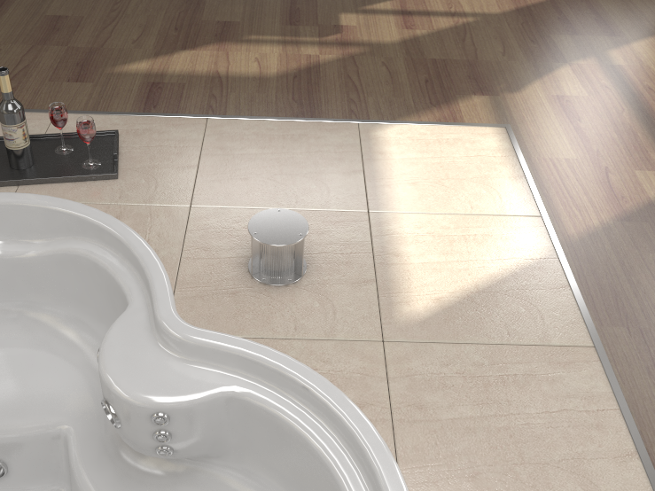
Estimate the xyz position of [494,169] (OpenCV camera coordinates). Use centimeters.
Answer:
(51, -23, 242)

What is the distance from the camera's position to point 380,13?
3.33m

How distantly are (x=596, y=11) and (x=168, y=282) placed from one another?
2.48 m

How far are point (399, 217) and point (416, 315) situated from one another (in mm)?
387

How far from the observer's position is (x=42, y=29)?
303 centimetres

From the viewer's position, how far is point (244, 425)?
1.81 meters

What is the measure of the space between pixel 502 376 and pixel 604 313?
36 cm

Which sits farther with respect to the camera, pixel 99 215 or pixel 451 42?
pixel 451 42

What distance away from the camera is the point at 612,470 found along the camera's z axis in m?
1.59

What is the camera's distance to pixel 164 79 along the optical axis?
2.76 m

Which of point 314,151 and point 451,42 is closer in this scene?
point 314,151

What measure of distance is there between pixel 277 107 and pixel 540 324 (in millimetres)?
1201

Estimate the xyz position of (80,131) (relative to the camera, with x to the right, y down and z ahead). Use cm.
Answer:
(-70, -32, 220)

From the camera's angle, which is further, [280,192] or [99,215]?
[280,192]

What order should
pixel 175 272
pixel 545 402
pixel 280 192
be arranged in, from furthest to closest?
pixel 280 192
pixel 175 272
pixel 545 402

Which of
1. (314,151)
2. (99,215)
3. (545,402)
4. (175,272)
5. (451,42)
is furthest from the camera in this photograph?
(451,42)

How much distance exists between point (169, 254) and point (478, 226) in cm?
84

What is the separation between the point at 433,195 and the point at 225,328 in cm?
79

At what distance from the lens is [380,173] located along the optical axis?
237 centimetres

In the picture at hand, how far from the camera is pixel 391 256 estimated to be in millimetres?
2067

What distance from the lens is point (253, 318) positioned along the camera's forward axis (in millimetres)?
1859

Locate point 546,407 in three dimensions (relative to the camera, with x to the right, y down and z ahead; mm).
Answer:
(465, 343, 1706)

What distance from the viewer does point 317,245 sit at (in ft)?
6.84
